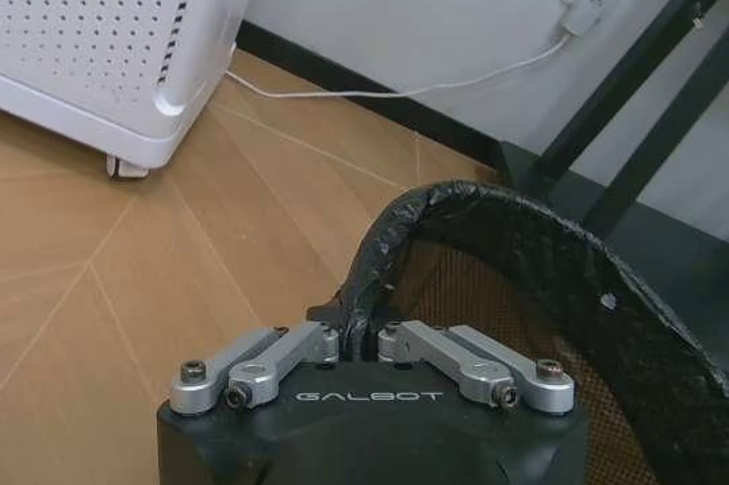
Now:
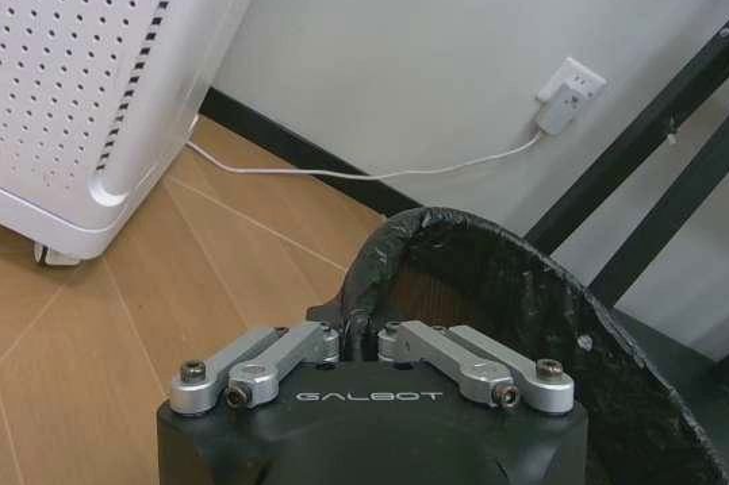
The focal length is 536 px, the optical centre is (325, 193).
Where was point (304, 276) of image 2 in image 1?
[346, 185]
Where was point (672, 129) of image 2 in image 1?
[699, 13]
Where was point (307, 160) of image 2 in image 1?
[338, 83]
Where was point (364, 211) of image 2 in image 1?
[396, 128]
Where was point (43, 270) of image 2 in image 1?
[116, 183]
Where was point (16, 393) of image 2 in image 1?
[111, 280]
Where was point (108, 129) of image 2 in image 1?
[167, 40]
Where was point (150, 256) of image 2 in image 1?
[206, 170]
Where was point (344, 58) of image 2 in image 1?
out of view
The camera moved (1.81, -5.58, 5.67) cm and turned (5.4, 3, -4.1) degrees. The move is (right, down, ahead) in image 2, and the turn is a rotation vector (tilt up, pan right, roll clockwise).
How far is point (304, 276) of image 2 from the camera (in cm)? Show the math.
Same point in image 1: (346, 185)
Lens distortion: small
Corrected for the turn = (346, 185) rotated by (-5.4, -3, 4.1) degrees = (317, 236)
Disparity in y = 236 − 276 = -40 px
Pixels from centre = 236 − 193 = 43 px
Depth = (focal length × move down − pixels from centre × move ahead) / disparity = (536 × (-5.58) − 43 × 5.67) / (-40) = (-2990.88 − 243.81) / (-40) = -3234.69 / (-40) = 80.9 cm
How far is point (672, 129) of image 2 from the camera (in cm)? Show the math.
Same point in image 1: (699, 13)
Lens distortion: small
Corrected for the turn = (699, 13) rotated by (-5.4, -3, 4.1) degrees = (660, 97)
Disparity in y = 97 − 129 = -32 px
Pixels from centre = 97 − 193 = -96 px
Depth = (focal length × move down − pixels from centre × move ahead) / disparity = (536 × (-5.58) − (-96) × 5.67) / (-32) = (-2990.88 − (-544.32)) / (-32) = -2446.56 / (-32) = 76.5 cm
